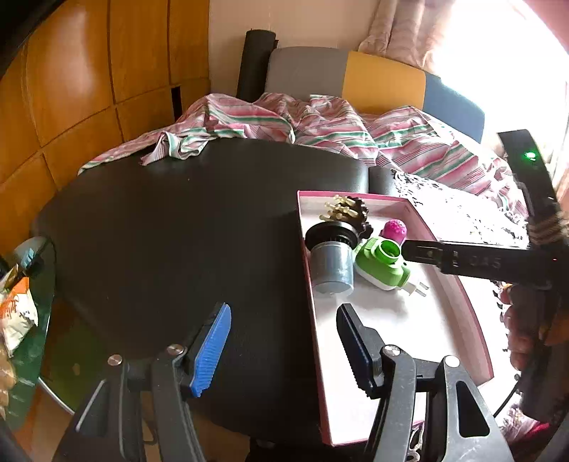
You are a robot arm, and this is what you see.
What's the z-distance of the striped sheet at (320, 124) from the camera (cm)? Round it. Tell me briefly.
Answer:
I'd estimate 63cm.
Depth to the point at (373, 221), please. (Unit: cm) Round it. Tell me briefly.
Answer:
Depth: 31cm.
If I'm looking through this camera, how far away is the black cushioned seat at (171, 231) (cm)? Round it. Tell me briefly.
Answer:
Around 29cm.
